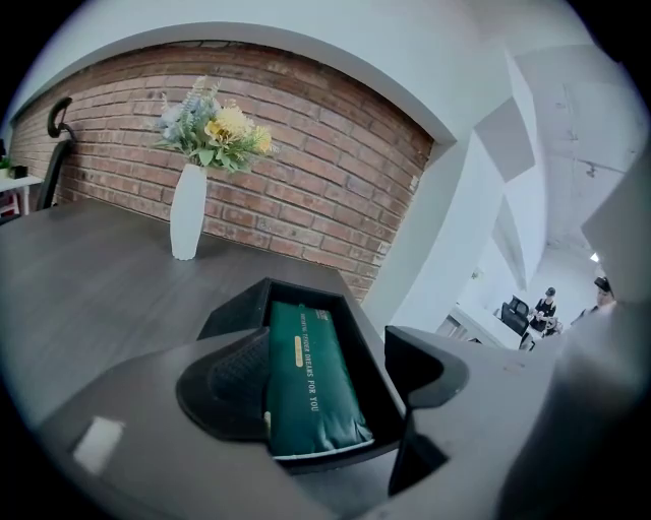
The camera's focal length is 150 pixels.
- measured depth of the green packet at (306, 381): 10.1 centimetres
- camera depth of the surface at (415, 313): 55.5 centimetres
- the surface at (387, 189) depth from viewpoint: 53.4 centimetres
- distance the surface at (205, 288) to the green packet at (306, 381): 25.4 centimetres
- true distance the surface at (355, 117) to the surface at (387, 189): 28.2 centimetres
- closer to camera (the surface at (205, 288) vs the surface at (355, 117)): The surface at (205, 288)
- range to the surface at (278, 167): 42.3 centimetres
